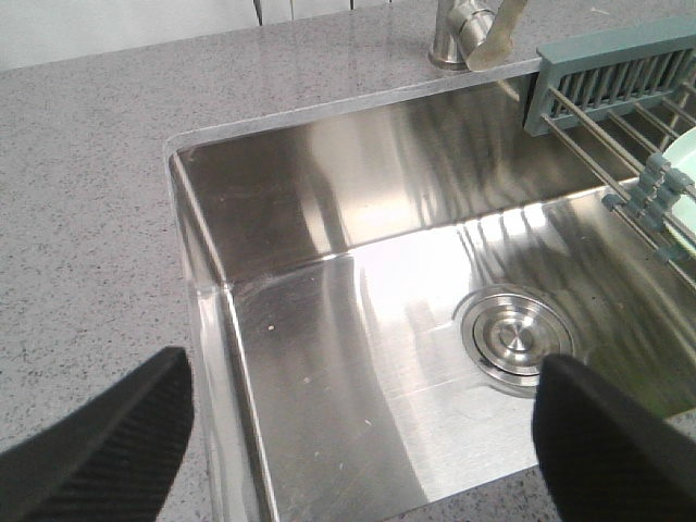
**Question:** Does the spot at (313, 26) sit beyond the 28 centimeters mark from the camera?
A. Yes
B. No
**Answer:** A

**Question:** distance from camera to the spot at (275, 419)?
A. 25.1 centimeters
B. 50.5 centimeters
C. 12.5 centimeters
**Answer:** B

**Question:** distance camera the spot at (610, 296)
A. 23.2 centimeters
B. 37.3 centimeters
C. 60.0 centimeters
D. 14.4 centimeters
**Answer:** C

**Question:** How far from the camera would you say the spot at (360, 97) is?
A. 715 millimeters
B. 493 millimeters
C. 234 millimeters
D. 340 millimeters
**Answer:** B

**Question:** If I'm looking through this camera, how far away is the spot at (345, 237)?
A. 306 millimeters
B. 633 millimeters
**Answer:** B

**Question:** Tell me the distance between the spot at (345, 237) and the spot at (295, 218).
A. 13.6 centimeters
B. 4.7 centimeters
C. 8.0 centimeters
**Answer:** C

